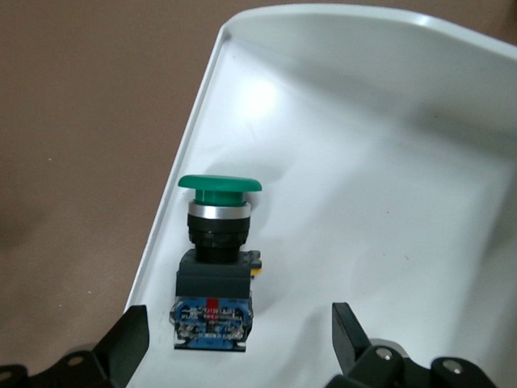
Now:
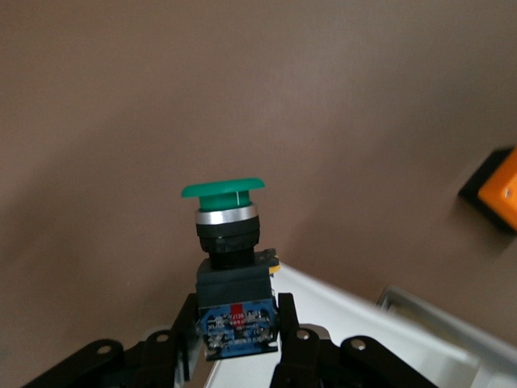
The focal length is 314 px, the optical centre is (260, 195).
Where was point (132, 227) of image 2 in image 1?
[48, 77]
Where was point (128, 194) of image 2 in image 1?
[38, 28]
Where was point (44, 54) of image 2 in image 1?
out of view
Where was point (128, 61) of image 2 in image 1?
out of view
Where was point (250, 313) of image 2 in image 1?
moved
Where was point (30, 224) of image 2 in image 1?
out of view
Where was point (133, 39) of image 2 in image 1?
out of view
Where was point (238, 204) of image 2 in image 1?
moved
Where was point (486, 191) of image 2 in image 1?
out of view
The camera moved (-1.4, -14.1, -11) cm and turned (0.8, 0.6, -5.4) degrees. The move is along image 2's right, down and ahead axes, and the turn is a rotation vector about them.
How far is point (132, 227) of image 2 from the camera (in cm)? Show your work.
In image 1: (48, 77)
Lens distortion: small
Corrected for the turn = (48, 77) rotated by (-0.8, -0.6, 5.4) degrees = (56, 62)
Shift in y = 62 - 227 = -165 px
Pixels from centre = 62 - 195 = -133 px
Depth = (focal length * move down - pixels from centre * move ahead) / shift = (314 * (-14.1) - (-133) * (-11)) / (-165) = (-4427.4 - 1463) / (-165) = -5890.4 / (-165) = 35.7 cm
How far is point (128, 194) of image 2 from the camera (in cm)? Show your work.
In image 1: (38, 28)
Lens distortion: small
Corrected for the turn = (38, 28) rotated by (-0.8, -0.6, 5.4) degrees = (51, 12)
Shift in y = 12 - 194 = -182 px
Pixels from centre = 12 - 195 = -183 px
Depth = (focal length * move down - pixels from centre * move ahead) / shift = (314 * (-14.1) - (-183) * (-11)) / (-182) = (-4427.4 - 2013) / (-182) = -6440.4 / (-182) = 35.4 cm
